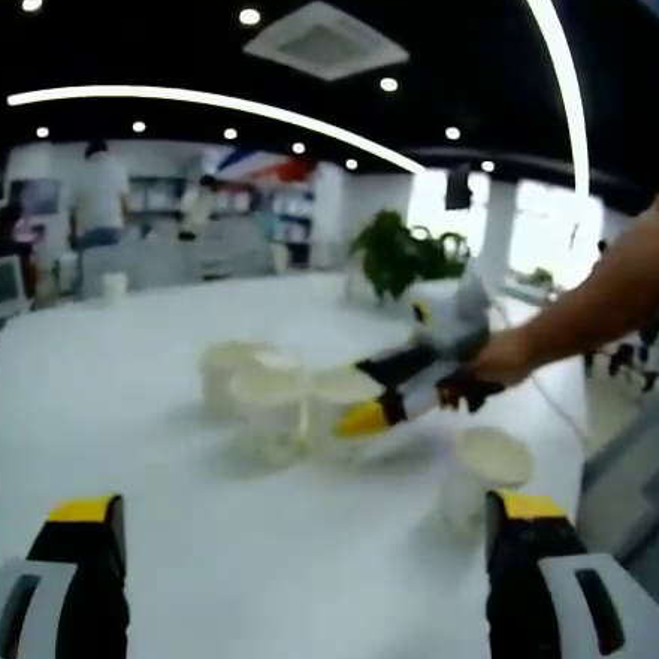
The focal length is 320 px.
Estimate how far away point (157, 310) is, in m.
0.796
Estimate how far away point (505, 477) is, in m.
0.189
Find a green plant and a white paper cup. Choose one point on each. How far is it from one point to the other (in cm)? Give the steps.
Green plant: pixel (402, 256), depth ≈ 77.7 cm
White paper cup: pixel (339, 389), depth ≈ 30.7 cm
Offset in the image plane ≈ 38.7 cm
Depth offset = 77.7 - 30.7 = 47.0 cm
Straight-line distance = √(offset in the image plane² + depth offset²) = √(38.7² + 47.0²) = 60.9 cm
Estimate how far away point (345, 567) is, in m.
0.208
